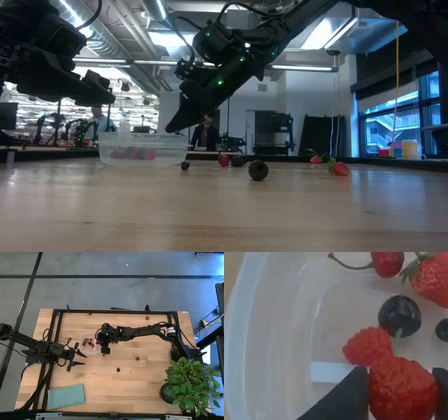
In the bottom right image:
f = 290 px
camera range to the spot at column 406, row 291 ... 19.1 centimeters
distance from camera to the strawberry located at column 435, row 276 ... 16.3 centimeters
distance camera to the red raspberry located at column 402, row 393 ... 9.5 centimeters
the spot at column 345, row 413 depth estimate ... 6.9 centimeters
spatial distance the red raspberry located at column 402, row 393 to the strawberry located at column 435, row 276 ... 9.4 centimeters
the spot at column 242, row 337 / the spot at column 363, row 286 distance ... 8.3 centimeters
